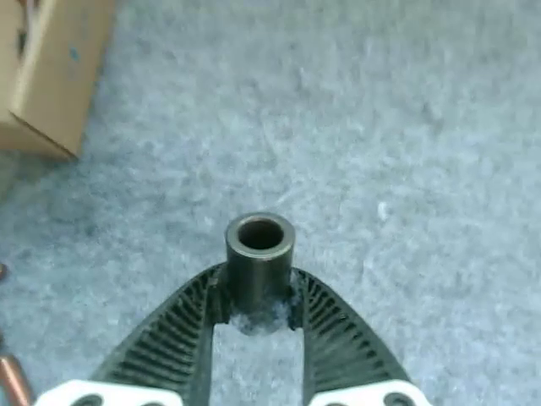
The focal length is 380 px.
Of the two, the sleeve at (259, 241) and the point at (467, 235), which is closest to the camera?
The sleeve at (259, 241), I think.
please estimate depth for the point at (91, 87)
That's 20.9 cm.
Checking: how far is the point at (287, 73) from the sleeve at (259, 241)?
Approximately 13.7 cm.
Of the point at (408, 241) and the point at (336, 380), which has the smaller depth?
The point at (336, 380) is the nearer one.
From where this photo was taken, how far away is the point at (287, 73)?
22.0 cm or so.
